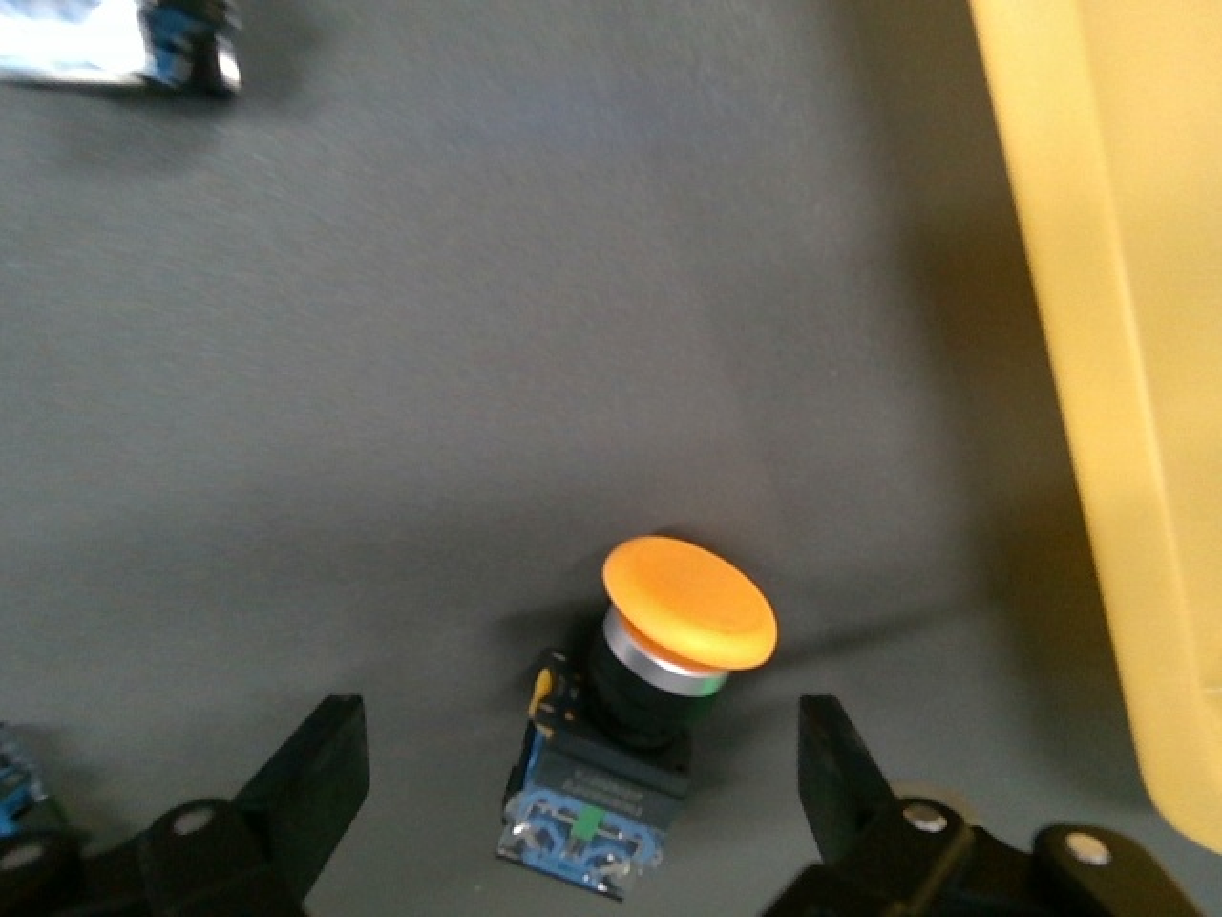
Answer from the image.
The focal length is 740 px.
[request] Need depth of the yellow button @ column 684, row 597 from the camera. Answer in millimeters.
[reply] Depth: 156 millimeters.
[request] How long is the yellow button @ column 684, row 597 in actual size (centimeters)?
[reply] It measures roughly 4.0 centimeters.
